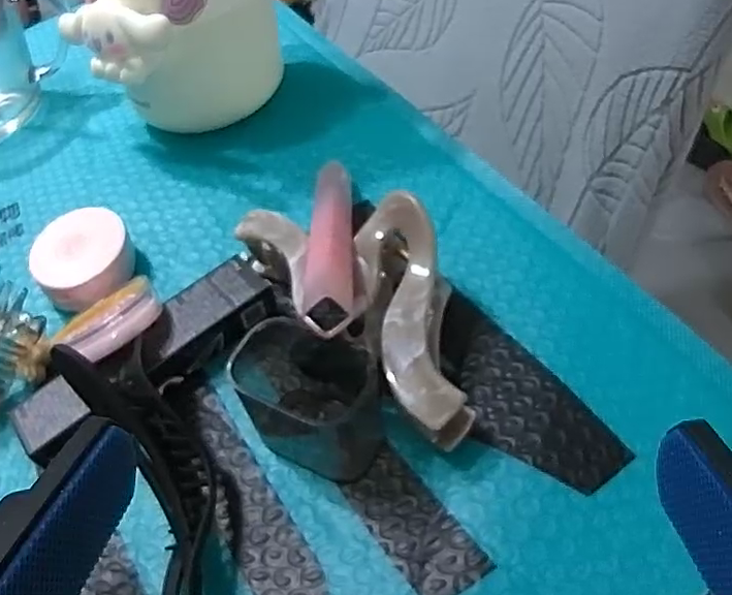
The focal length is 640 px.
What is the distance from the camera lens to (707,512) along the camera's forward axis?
3.41 inches

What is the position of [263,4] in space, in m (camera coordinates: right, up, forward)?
(-0.056, 0.155, 0.311)

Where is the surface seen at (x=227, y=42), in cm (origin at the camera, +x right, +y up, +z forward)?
(-7.2, 12.9, 30.3)

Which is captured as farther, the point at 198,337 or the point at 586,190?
the point at 586,190

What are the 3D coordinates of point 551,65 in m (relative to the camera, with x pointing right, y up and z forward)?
(0.120, 0.148, 0.378)

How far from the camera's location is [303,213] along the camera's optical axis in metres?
0.30

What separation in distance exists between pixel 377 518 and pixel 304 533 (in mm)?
25

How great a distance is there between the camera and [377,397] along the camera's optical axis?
199 mm

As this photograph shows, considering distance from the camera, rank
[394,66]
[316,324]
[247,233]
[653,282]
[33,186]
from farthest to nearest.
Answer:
[653,282], [394,66], [33,186], [247,233], [316,324]

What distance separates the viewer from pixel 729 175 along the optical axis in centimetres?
126.8

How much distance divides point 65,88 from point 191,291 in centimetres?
26.0

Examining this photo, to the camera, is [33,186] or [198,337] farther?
[33,186]

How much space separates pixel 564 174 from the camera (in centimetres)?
38.8

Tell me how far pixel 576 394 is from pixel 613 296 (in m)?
0.05

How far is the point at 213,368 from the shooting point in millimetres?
249

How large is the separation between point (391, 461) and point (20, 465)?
14.9cm

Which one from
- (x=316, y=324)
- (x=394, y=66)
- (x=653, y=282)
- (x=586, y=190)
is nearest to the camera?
(x=316, y=324)

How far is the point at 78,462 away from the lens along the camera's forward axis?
0.10 meters

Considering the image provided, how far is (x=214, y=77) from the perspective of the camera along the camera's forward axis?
0.31 metres

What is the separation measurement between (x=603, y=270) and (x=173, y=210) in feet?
0.68

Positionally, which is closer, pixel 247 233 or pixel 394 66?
pixel 247 233

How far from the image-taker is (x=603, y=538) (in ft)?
0.61

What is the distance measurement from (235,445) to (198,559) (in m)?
0.05
